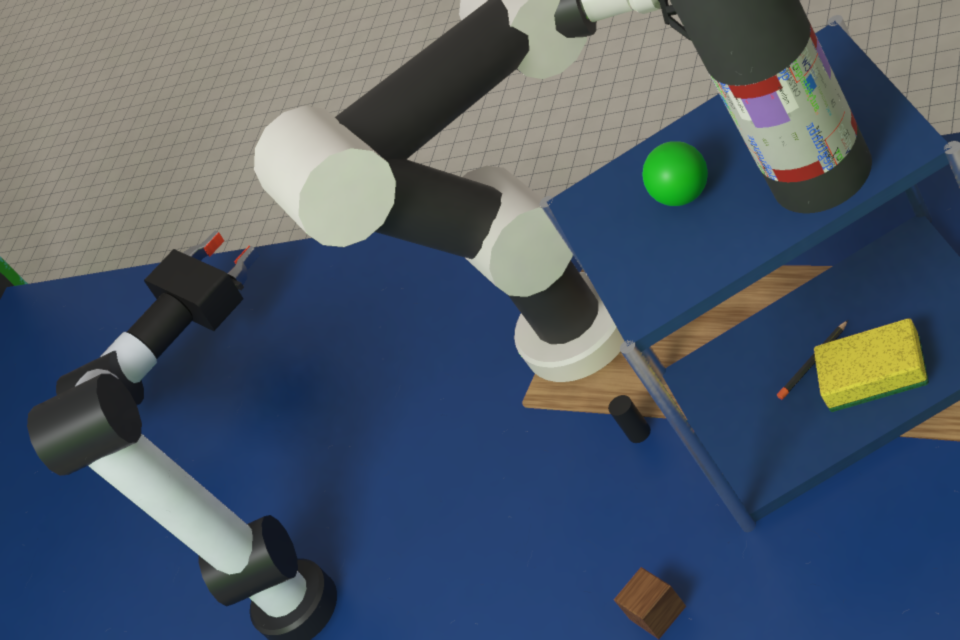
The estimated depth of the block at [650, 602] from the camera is 5.2 ft.
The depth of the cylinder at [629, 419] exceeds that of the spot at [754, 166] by 0.8 ft.
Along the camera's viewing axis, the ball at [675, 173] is 4.9 ft out.
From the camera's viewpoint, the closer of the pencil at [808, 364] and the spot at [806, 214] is the spot at [806, 214].
